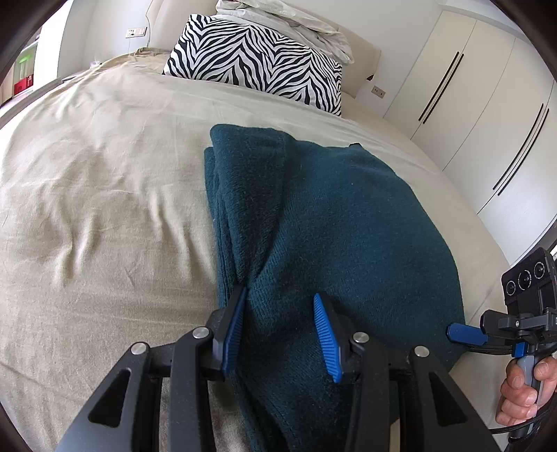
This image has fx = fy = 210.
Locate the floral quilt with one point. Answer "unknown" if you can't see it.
unknown
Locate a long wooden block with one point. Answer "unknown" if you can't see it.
unknown
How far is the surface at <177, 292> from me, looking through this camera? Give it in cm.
Roughly 11.0 centimeters.
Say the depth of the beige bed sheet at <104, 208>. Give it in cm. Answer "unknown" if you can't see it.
Looks like 12.0 centimeters.
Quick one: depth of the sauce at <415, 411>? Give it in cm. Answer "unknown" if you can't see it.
unknown
